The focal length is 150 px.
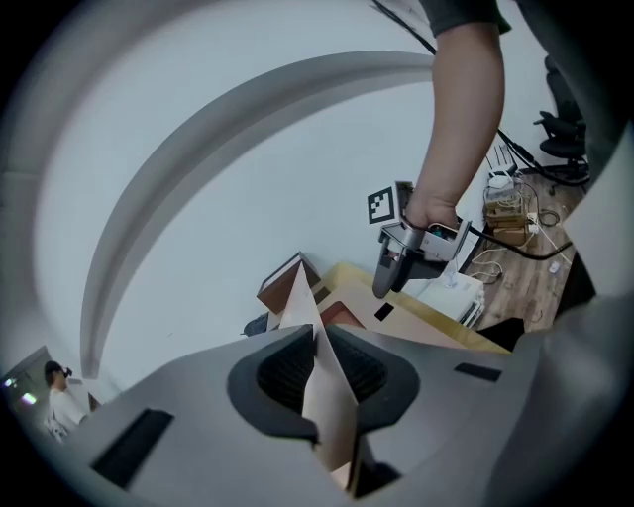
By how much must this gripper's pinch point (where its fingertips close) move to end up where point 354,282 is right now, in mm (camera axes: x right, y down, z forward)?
(75, 16, 235)

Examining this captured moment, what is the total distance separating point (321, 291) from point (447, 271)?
2.133 ft

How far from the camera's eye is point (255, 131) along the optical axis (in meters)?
0.464

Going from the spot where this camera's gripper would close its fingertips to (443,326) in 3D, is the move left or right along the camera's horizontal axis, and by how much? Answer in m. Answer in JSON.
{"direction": "right", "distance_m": 0.177}

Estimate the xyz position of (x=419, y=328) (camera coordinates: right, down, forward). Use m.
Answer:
(0.129, 0.096, 0.159)

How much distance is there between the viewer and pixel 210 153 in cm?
44.0

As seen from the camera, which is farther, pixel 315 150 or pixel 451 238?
pixel 315 150

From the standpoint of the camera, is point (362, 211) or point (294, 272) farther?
point (362, 211)

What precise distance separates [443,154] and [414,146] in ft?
2.518

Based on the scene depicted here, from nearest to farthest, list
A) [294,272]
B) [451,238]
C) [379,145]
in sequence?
1. [451,238]
2. [294,272]
3. [379,145]

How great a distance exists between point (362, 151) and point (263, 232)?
21.67 inches

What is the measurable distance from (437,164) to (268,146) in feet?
1.869

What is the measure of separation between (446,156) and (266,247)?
560mm

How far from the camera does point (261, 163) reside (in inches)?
19.51

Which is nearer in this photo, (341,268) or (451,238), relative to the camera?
(451,238)

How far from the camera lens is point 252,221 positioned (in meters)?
0.526

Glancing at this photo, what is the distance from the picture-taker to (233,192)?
19.33 inches

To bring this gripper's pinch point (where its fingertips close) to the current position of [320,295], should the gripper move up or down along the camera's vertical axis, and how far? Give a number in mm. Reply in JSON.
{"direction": "down", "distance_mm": 73}

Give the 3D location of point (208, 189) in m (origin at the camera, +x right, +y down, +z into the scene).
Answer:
(-0.416, -0.241, 0.466)

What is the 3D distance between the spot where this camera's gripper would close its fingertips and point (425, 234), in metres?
0.179

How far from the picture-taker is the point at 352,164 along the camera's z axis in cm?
57.6

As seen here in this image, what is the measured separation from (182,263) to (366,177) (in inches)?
33.55

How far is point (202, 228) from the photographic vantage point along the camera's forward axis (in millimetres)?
485

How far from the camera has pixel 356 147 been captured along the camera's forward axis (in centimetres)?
56.7

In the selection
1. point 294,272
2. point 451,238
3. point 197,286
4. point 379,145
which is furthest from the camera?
point 379,145

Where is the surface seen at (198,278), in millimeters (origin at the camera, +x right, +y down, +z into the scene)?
(-487, 103, 509)

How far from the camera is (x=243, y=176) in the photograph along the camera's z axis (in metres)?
0.489
